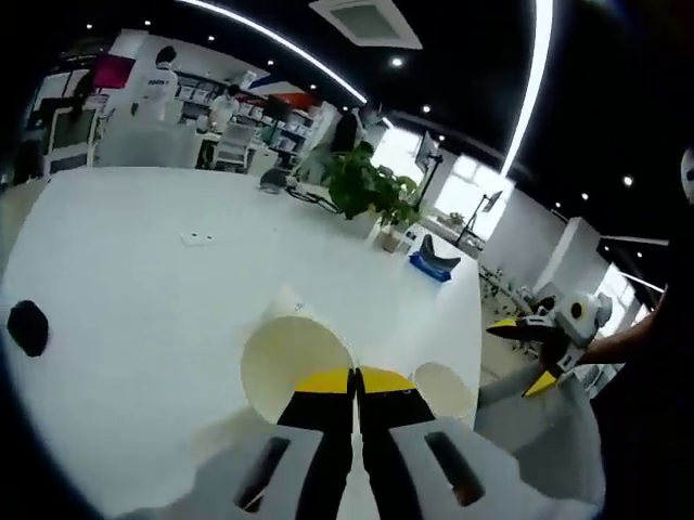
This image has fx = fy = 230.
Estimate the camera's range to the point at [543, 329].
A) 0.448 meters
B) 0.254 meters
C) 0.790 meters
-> B
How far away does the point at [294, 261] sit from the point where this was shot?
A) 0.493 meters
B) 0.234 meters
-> A
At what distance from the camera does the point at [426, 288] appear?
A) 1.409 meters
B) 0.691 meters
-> B
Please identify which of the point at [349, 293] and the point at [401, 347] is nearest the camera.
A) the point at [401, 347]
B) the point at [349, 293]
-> A
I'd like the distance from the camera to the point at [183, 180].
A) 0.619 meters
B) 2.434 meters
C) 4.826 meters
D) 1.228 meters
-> A
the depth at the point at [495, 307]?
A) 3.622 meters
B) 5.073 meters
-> A
